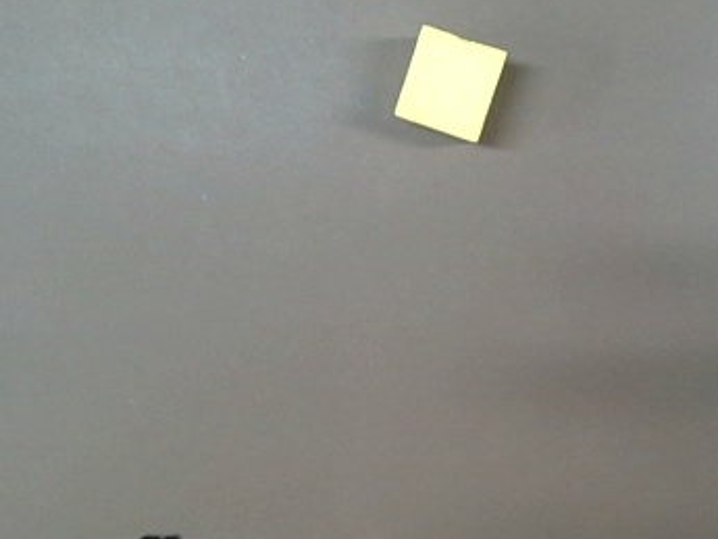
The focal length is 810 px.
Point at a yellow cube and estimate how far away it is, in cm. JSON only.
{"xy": [454, 73], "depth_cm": 53.6}
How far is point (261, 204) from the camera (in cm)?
60.5
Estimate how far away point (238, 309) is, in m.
0.62
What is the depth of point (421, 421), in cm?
63.5
